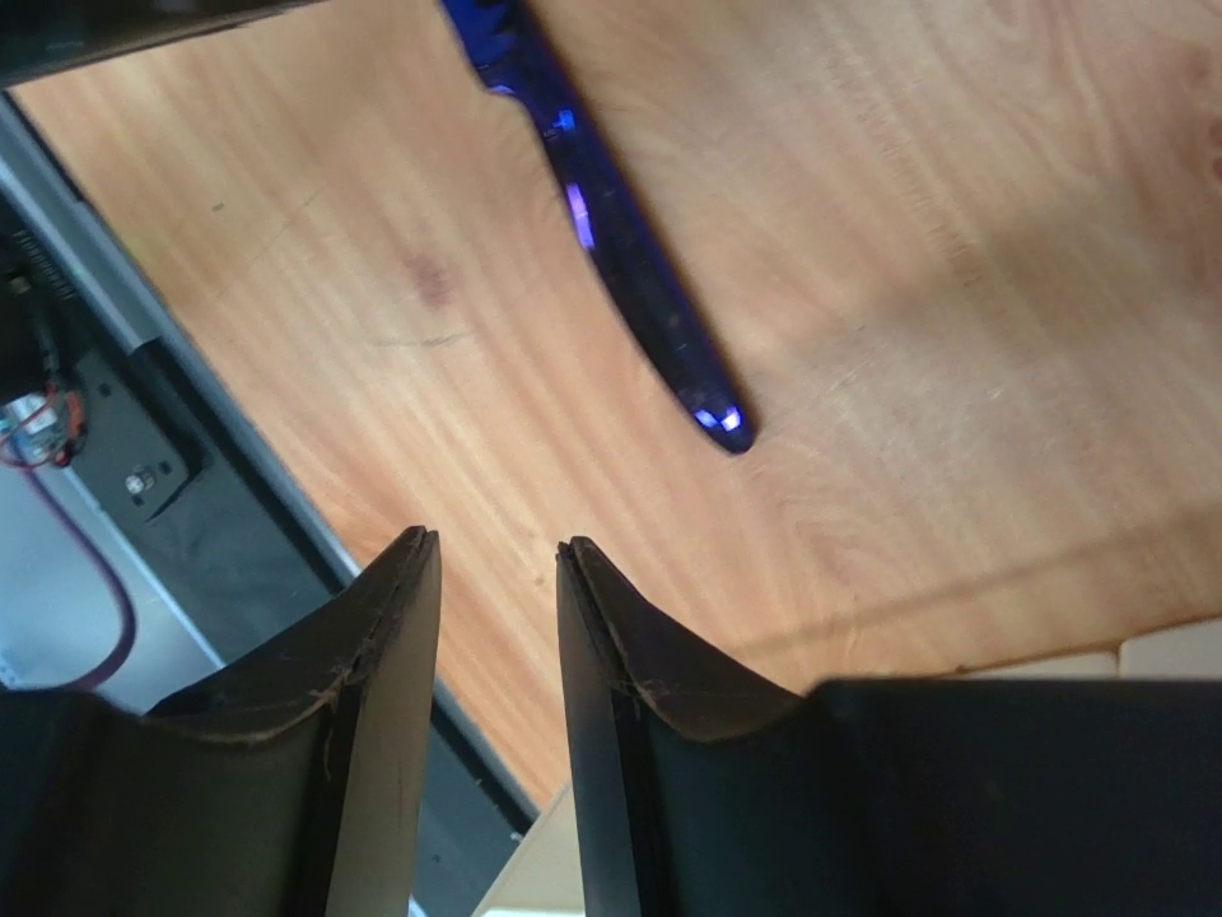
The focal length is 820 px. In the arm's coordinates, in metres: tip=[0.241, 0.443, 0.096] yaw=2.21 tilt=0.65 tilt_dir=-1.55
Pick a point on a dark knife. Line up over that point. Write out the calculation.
Dark knife: at (626, 243)
Going straight down, the gripper lands at: (657, 391)
Gap right in the picture ≈ -0.008 m
Gap up in the picture ≈ 0.037 m
Picture right, in the arm's axes = (cos(yaw), sin(yaw)) = (cos(2.21), sin(2.21)) = (-0.597, 0.803)
Picture up, in the arm's axes = (-sin(yaw), cos(yaw)) = (-0.803, -0.597)
Move = gap right * picture right + gap up * picture up = -0.008 * (-0.597, 0.803) + 0.037 * (-0.803, -0.597) = (-0.025, -0.029) m
Target = tip + move = (0.241, 0.443) + (-0.025, -0.029) = (0.216, 0.414) m
Distance to move = sqrt((-0.025)^2 + (-0.029)^2) = 0.038 m
Lined up before moving (within 0.02 m)? 0.038 >= 0.02, so no
